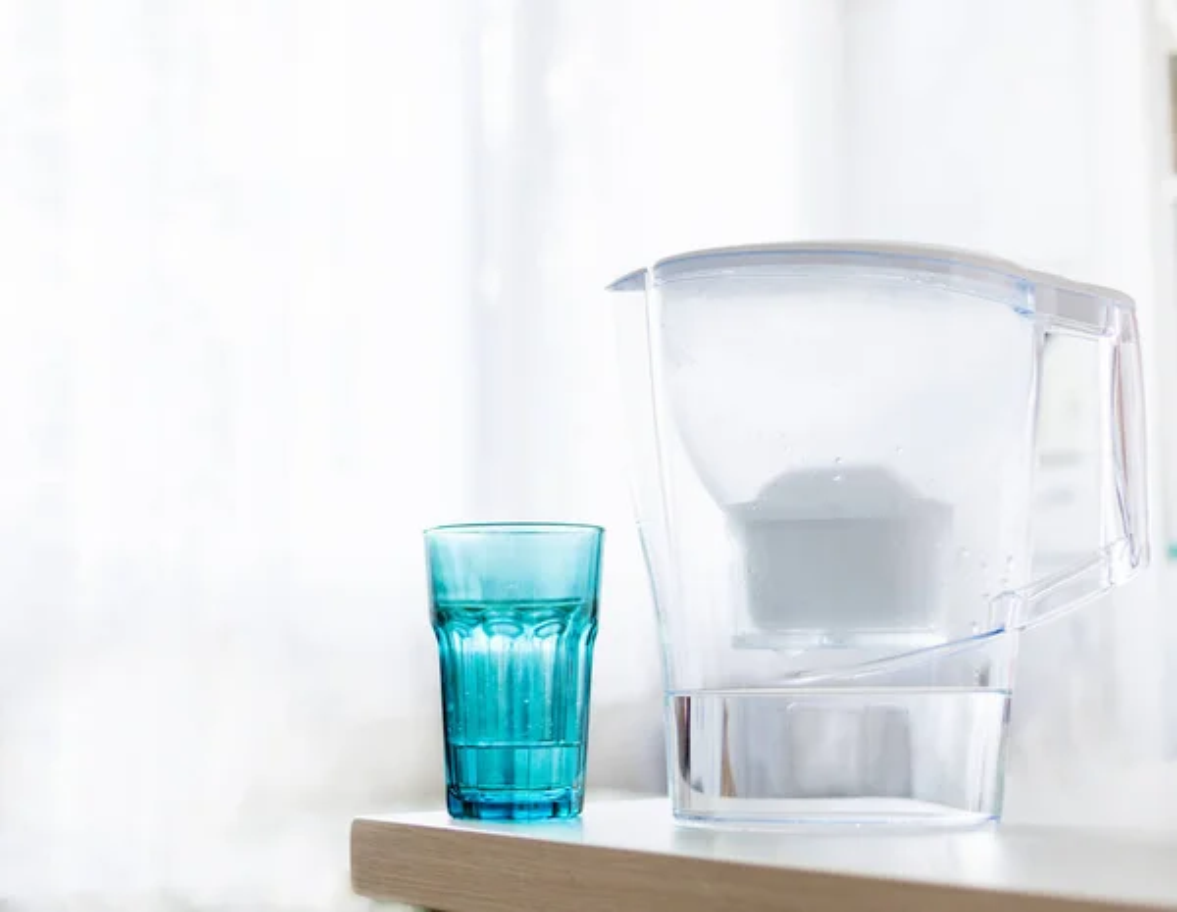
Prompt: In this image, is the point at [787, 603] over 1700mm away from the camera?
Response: no

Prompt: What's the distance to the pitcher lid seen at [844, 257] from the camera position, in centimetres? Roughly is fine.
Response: 109cm

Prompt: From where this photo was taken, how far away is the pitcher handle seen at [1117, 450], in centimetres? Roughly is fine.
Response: 112cm

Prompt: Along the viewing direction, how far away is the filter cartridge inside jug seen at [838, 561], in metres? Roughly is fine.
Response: 1.08m

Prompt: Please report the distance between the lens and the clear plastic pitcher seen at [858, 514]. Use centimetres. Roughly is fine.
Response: 108cm

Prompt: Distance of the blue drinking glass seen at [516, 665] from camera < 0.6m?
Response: no

